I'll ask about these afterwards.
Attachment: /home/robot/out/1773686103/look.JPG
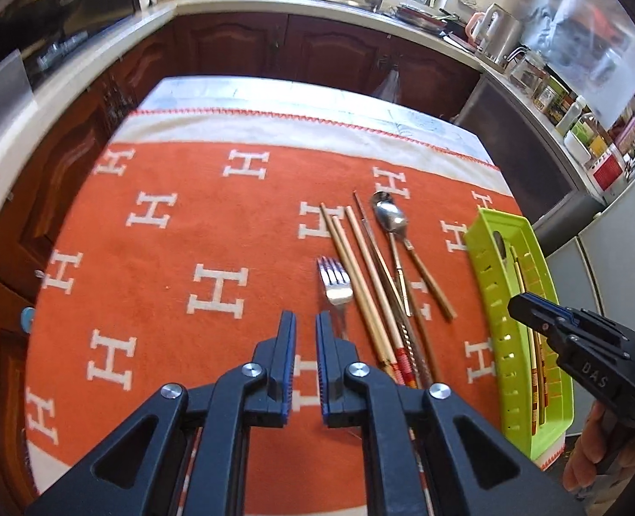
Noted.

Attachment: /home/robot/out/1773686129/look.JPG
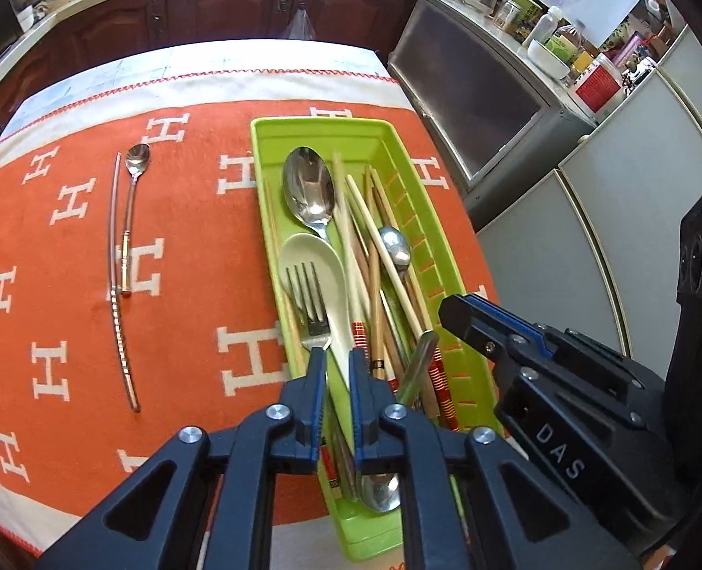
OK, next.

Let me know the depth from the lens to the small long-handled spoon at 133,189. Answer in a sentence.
I'd say 182 millimeters.
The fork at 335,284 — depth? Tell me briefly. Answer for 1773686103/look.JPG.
218 millimeters.
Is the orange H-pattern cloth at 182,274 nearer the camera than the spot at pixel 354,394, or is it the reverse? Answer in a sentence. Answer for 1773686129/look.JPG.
The spot at pixel 354,394 sits closer.
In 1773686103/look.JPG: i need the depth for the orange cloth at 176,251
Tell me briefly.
213 millimeters or so.
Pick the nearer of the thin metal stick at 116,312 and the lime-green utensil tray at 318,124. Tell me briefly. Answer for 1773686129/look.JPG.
Should be the thin metal stick.
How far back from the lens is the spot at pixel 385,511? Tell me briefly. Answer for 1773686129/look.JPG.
Roughly 151 millimeters.
